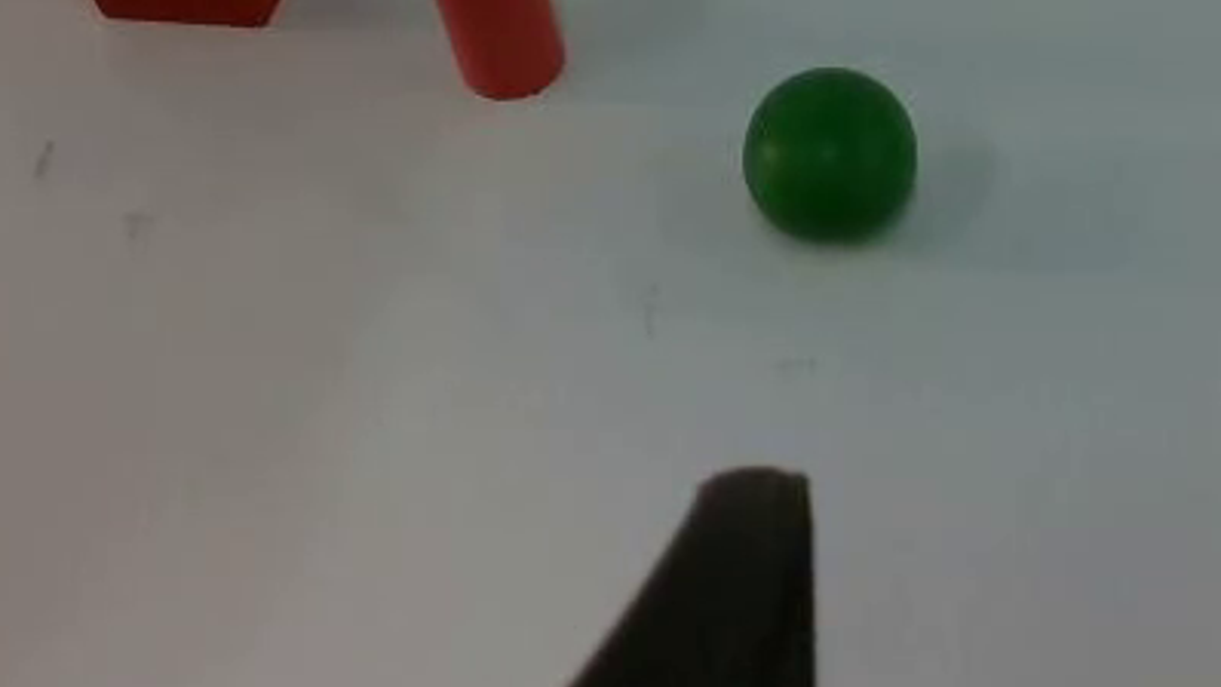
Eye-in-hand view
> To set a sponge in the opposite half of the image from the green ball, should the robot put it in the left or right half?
left
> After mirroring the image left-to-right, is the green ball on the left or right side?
left
